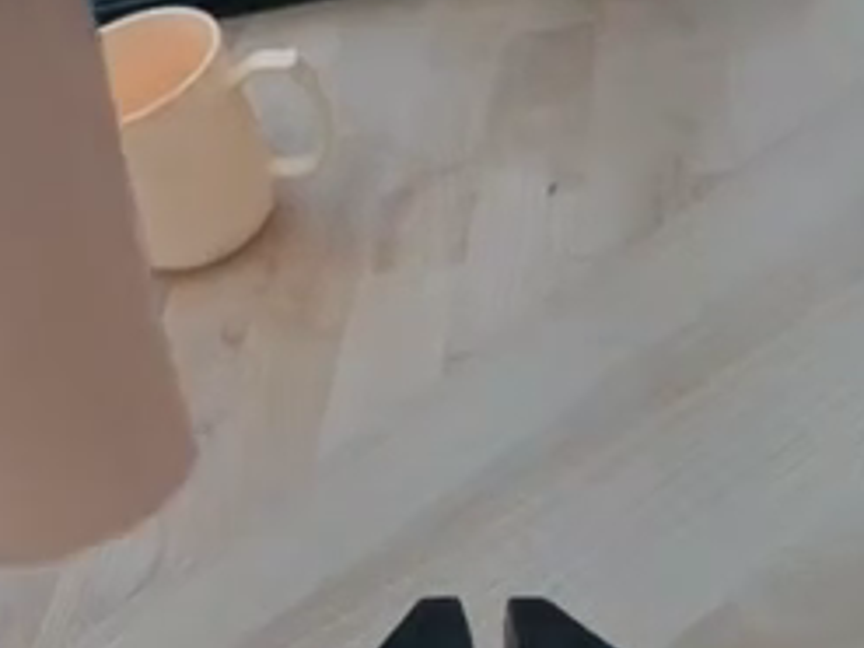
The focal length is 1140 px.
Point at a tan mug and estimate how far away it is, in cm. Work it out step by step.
Location: (208, 169)
Opposite edges: (201, 11), (250, 240)
Apparent size = sqrt((250 - 201)**2 + (240 - 11)**2) = 234 px
Real size ~ 9.9 cm
Depth = focal length * real size / apparent size = 1140 * 9.9 / 234 = 48.2 cm
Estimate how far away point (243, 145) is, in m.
0.494
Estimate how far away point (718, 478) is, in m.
0.323
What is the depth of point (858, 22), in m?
0.500
